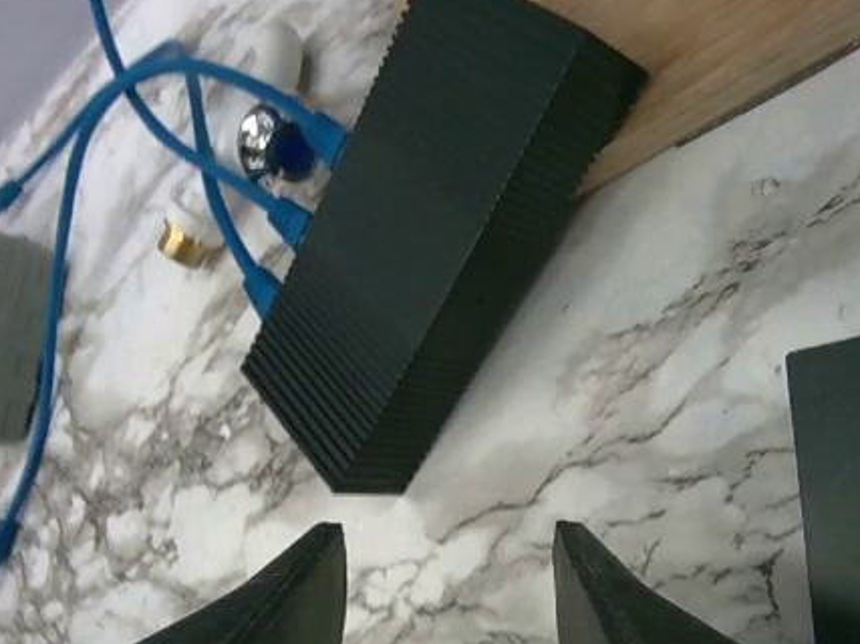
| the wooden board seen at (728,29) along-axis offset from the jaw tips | 11.9 cm |
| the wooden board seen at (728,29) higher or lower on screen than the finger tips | higher |
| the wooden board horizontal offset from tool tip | 6.7 cm to the right |
